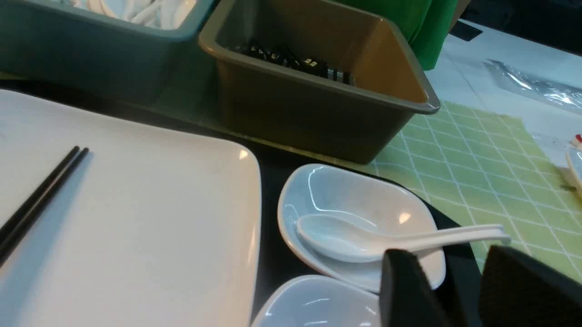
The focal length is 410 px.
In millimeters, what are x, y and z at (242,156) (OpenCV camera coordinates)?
(-46, -12, 337)

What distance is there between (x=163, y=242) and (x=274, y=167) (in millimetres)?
124

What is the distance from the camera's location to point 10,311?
0.217m

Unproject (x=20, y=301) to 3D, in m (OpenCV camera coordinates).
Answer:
(-0.150, 0.070, 0.223)

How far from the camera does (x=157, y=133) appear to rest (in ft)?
1.117

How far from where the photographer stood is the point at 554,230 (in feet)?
1.287

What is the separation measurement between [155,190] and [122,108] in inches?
4.15

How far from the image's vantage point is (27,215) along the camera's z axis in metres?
0.266

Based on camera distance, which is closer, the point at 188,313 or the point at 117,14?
the point at 188,313

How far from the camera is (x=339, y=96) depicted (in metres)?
0.345

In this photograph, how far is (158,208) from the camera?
0.969ft

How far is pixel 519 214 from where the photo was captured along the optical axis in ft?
1.318

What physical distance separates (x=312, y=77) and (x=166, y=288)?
0.194m

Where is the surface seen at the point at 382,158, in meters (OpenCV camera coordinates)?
(0.088, -0.014, 0.434)

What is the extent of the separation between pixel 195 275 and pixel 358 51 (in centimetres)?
41.3

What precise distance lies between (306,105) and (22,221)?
22.5 cm

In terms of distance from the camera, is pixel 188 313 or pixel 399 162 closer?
pixel 188 313

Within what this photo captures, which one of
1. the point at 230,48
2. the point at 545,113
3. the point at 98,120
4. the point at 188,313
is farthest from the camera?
the point at 545,113

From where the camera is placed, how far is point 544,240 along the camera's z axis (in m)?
0.376

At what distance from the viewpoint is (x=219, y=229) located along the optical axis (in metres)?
0.291

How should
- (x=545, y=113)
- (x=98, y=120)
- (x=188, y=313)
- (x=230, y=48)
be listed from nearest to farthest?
(x=188, y=313) → (x=98, y=120) → (x=230, y=48) → (x=545, y=113)

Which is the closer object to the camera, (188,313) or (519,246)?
(188,313)

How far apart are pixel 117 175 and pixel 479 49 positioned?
0.812m
